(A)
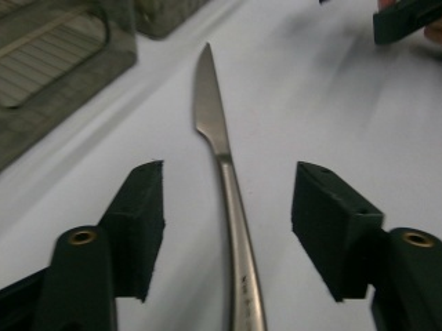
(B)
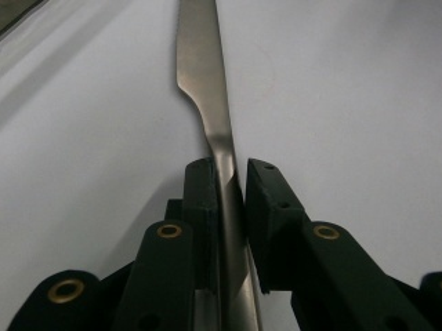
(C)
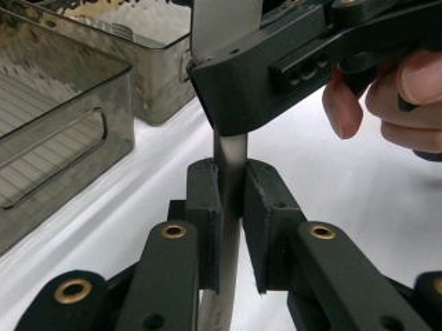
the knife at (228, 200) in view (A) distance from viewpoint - 17.2 cm
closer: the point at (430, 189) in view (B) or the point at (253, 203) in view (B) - the point at (253, 203) in view (B)
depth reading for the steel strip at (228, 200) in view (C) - 9.6 cm
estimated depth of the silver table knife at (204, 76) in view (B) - 11.4 cm
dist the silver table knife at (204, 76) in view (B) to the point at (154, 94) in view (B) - 2.5 cm
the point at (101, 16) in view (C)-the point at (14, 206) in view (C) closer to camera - the point at (14, 206) in view (C)
